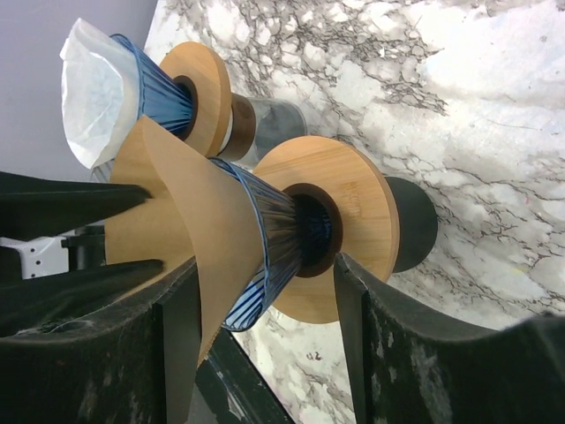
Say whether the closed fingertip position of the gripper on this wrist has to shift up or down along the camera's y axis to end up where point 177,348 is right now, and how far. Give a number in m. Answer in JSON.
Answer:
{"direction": "down", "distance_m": 0.020}

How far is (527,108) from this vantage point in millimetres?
262

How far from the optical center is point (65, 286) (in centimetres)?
13.7

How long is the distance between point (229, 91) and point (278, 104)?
0.14 metres

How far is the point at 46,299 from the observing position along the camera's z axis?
13.3 centimetres

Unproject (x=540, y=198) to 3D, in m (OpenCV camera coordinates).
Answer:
(0.193, -0.012, 0.258)

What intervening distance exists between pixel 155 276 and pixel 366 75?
0.29 metres

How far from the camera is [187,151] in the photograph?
157 millimetres

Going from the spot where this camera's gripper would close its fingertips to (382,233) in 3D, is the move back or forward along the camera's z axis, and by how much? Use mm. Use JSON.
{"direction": "forward", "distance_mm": 40}

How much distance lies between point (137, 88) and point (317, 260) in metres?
0.17

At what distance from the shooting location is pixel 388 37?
13.07 inches

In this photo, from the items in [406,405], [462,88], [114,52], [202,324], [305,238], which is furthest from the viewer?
[462,88]

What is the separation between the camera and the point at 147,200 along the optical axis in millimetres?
174

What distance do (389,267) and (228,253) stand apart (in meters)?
0.10

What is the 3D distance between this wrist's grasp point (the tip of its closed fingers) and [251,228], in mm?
19

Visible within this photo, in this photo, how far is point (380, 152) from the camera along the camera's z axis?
1.117ft

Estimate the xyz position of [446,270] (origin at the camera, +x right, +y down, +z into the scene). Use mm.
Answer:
(142, 49, 303)

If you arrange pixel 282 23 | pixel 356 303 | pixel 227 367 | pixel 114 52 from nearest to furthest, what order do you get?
pixel 356 303 < pixel 114 52 < pixel 282 23 < pixel 227 367

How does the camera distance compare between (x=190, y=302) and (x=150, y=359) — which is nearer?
(x=150, y=359)

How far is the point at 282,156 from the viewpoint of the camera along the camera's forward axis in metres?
0.23

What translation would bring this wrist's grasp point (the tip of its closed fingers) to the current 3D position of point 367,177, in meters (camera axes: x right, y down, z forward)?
(0.052, -0.040, 0.045)

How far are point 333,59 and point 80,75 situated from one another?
0.24 m

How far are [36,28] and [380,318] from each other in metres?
0.73

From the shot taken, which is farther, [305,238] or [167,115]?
[167,115]

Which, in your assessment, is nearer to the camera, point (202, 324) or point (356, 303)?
point (356, 303)

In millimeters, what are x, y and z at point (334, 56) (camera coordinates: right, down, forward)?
(53, -171, 372)

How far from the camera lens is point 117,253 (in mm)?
187
